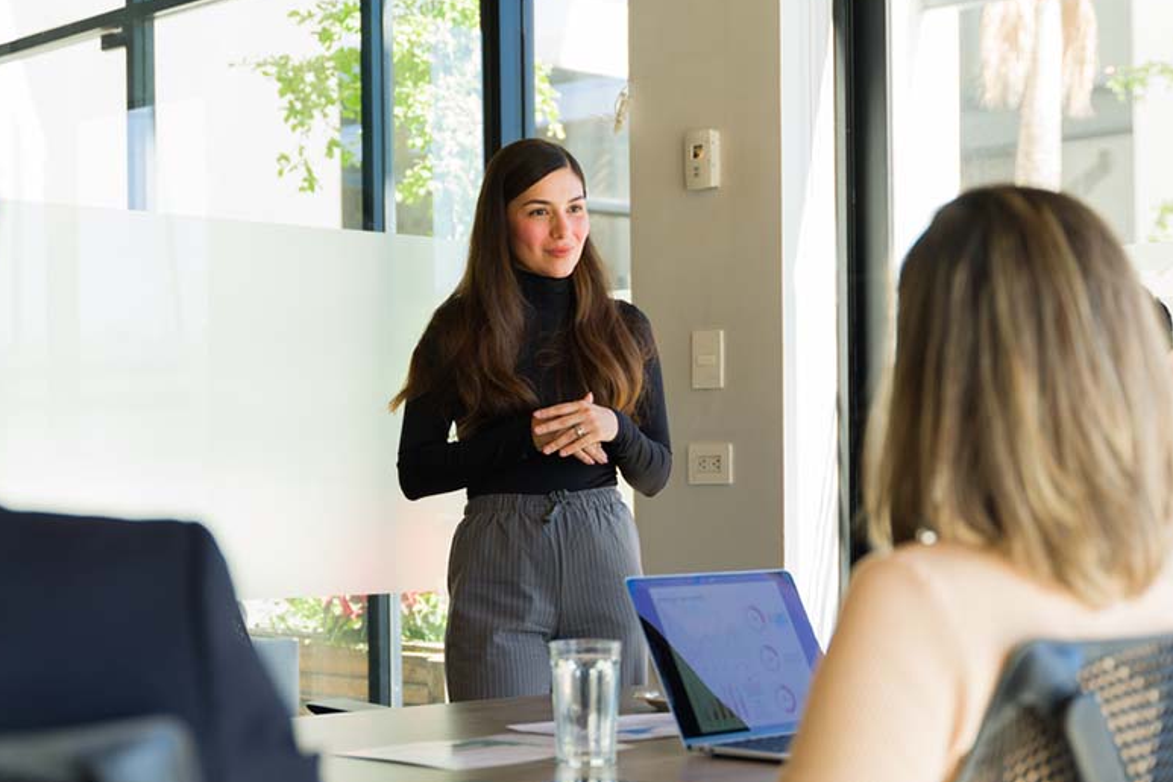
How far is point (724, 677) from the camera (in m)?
2.40
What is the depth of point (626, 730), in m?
2.45
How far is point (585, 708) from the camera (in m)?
2.11
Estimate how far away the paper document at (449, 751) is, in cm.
219.1
